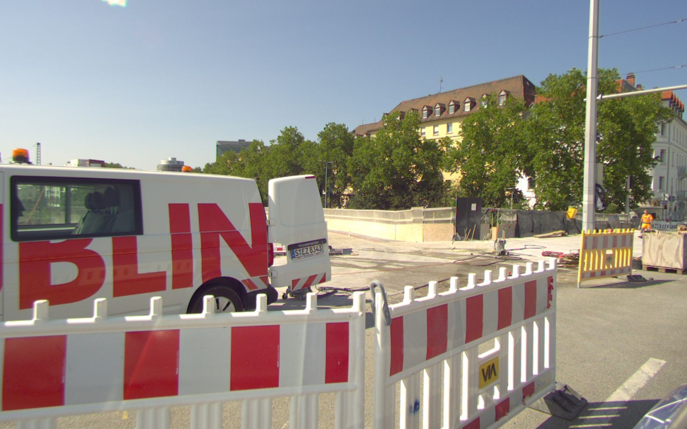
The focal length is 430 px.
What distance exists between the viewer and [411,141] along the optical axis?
64886mm

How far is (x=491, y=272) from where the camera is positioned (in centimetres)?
1087

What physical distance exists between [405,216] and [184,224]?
2013 centimetres

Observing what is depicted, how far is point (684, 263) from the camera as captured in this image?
1102cm

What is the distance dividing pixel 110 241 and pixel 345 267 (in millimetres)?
8180

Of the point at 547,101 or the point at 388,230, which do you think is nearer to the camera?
the point at 388,230

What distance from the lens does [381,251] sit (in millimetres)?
15800

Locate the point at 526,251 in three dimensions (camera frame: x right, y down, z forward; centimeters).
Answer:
(653, 126, 1584)

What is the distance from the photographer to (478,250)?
15830mm

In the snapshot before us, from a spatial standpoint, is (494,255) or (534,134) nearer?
(494,255)

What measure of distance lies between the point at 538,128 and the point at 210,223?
46.3 metres

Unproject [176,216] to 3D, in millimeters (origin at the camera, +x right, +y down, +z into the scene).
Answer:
(-1858, 20, 4660)

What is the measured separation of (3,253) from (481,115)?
177 ft

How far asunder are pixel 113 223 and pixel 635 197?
177 feet

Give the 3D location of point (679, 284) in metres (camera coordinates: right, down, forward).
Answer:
(6.85, 1.37, 9.27)

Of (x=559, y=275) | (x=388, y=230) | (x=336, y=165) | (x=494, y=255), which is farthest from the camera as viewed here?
(x=336, y=165)

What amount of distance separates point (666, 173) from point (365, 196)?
3980cm

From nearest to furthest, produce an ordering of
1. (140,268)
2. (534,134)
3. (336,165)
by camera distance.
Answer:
(140,268) < (534,134) < (336,165)

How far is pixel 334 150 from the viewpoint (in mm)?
75498

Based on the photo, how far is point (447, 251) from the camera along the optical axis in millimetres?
15684

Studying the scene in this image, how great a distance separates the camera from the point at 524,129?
49.4 meters

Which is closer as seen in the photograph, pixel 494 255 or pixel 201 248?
pixel 201 248

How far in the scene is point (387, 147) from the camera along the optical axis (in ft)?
213
